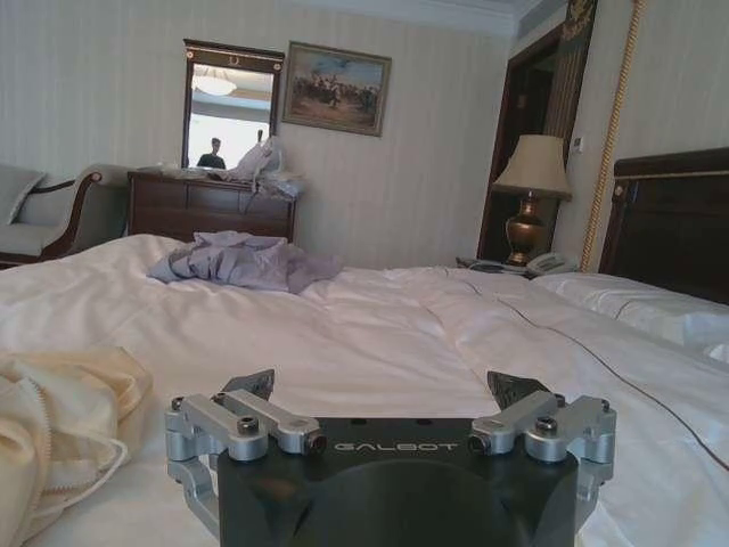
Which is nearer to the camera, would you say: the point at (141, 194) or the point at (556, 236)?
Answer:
It looks like the point at (556, 236) is nearer.
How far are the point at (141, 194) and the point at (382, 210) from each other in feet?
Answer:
Best guess: 5.9 feet.
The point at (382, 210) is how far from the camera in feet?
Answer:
Depth: 12.1 feet.
